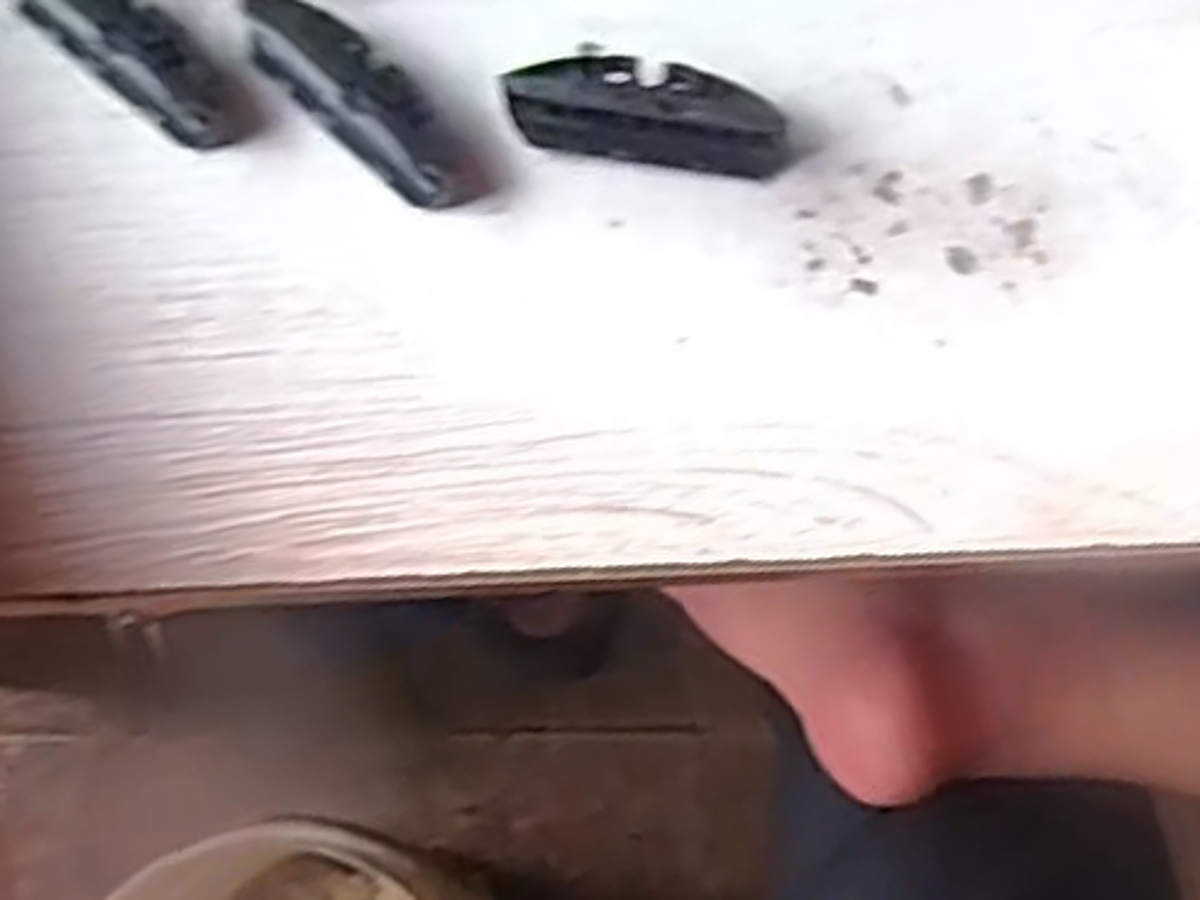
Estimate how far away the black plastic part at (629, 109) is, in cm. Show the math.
Edge pixels: (502, 92), (791, 135)
Actual size ≈ 7.4 cm
Size in the image = √((791 − 502)² + (135 − 92)²) = 292 px
Focal length ≈ 1480 px
Depth = focal length × actual size / size in the image = 1480 × 7.4 / 292 = 37.5 cm
